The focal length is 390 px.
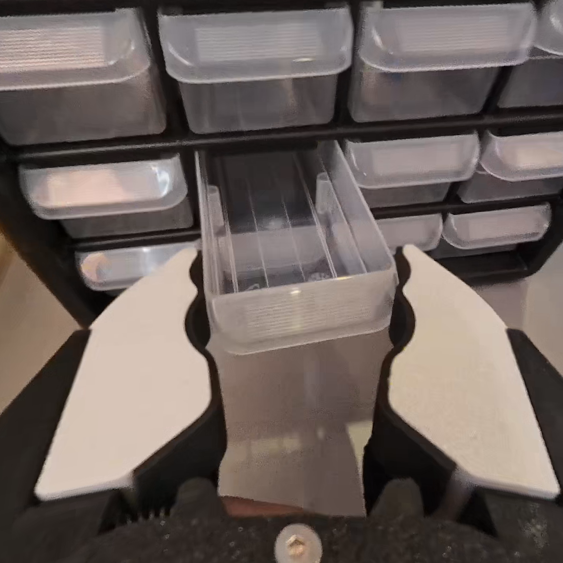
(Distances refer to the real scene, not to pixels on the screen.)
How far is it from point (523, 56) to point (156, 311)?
135 millimetres

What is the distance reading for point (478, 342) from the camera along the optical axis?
8.3cm

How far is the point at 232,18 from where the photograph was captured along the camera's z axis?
0.366 ft

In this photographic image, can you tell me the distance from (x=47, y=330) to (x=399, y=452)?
0.219 metres

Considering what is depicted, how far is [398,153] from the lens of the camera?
0.153 metres

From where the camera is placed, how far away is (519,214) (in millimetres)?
194

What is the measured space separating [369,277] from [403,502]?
66 millimetres

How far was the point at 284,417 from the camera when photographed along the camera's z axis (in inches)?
7.69

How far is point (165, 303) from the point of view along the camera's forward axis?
100mm

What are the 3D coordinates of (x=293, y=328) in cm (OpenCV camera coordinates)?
(0.5, 1.4, 12.0)

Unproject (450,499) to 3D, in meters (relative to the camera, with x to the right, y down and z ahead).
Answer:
(0.028, 0.036, 0.063)

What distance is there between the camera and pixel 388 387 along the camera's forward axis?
2.95 inches

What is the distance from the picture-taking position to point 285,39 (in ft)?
0.370

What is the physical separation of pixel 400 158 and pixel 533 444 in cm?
11.8

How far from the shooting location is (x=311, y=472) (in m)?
0.181

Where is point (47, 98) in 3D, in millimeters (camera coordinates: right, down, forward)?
(-72, -57, 126)
